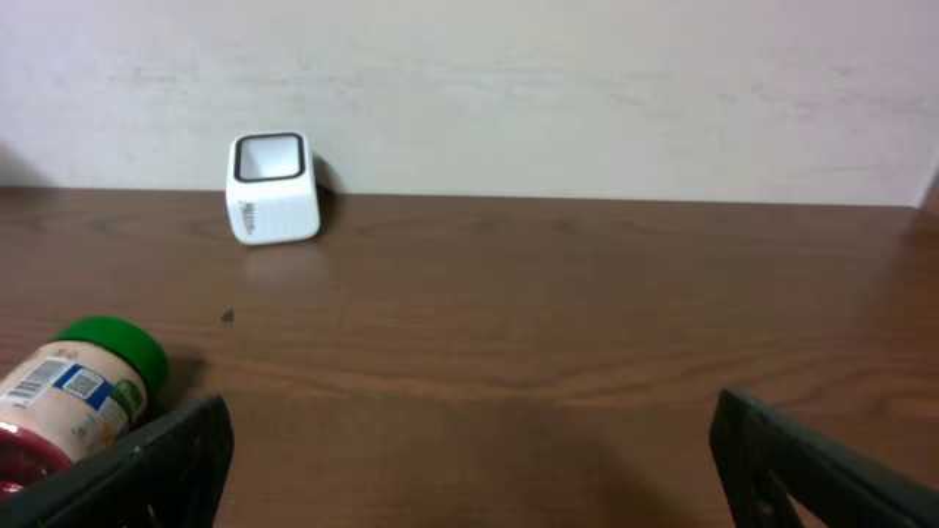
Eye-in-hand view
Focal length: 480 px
> left or right of the jaws: the jar at pixel x=77, y=393
left
> Along the tool's pointing axis, how far past the tip is the jar at pixel x=77, y=393? Give it in centimeters. Round it. Digits only.
12
